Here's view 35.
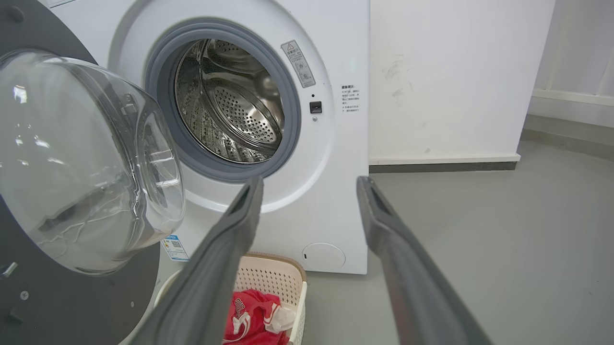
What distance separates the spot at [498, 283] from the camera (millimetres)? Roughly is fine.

594 mm

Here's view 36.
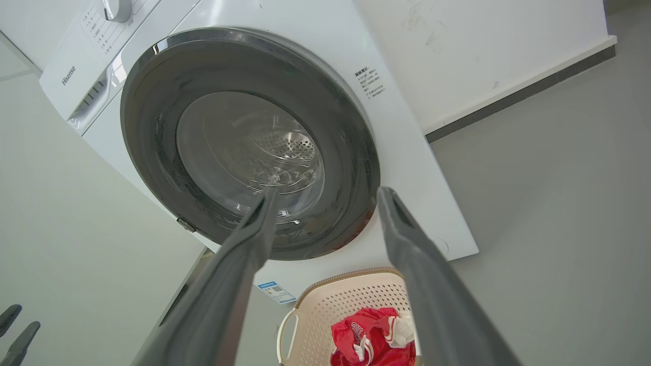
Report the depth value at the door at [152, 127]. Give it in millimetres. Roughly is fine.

451 mm

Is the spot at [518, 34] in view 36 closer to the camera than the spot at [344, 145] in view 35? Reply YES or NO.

NO

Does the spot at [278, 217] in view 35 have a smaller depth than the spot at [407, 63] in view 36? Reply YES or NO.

YES

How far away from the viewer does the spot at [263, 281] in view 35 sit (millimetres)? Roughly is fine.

612 mm

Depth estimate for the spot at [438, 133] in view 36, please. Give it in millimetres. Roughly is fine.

1027 mm

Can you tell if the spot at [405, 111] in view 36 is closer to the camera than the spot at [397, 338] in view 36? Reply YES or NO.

YES

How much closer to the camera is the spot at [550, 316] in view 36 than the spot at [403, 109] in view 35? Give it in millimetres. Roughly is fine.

544 mm

